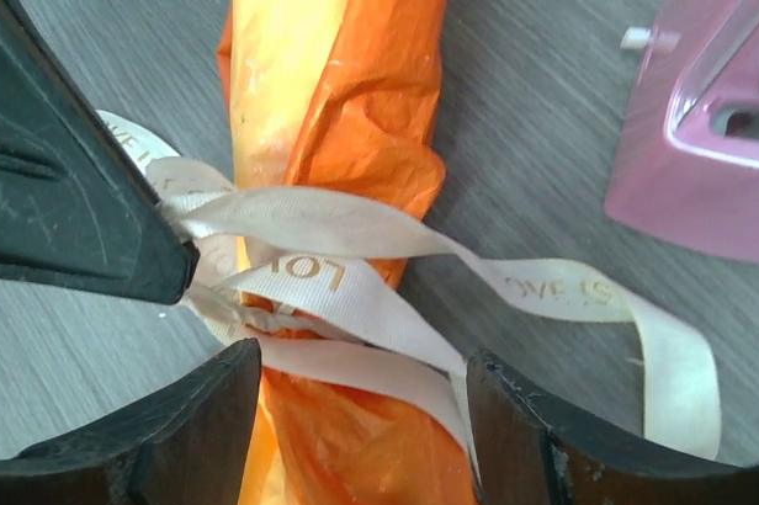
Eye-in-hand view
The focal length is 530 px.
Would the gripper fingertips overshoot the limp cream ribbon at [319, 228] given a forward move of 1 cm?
no
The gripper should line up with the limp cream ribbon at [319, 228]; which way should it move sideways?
left
